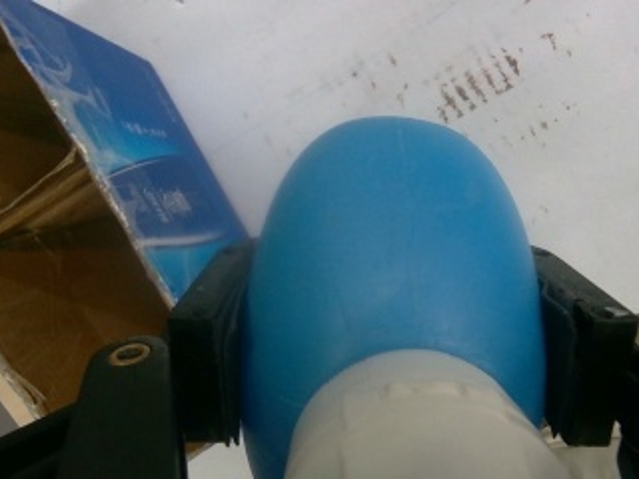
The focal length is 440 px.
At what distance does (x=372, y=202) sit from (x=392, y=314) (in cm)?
2.1

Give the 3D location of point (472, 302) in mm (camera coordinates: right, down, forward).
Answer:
(26, 11, 73)

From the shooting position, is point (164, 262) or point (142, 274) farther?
point (142, 274)

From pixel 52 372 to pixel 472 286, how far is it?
0.258 m

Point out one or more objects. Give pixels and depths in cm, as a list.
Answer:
- bottle (394, 270): 7.4 cm

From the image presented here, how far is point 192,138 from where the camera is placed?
14.22 inches

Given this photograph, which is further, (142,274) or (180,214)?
(142,274)

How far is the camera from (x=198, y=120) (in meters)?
0.363

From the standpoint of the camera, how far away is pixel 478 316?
0.238ft

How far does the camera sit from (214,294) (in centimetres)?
8.1

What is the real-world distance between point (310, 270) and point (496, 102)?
323mm

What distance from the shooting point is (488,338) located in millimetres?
72

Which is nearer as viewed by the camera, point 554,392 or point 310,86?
point 554,392

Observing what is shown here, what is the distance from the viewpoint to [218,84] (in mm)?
357

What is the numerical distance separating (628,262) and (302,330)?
0.388m

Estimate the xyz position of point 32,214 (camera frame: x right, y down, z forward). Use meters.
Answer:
(-0.165, -0.014, 0.256)

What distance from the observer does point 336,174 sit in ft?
0.282

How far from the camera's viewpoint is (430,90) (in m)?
0.344
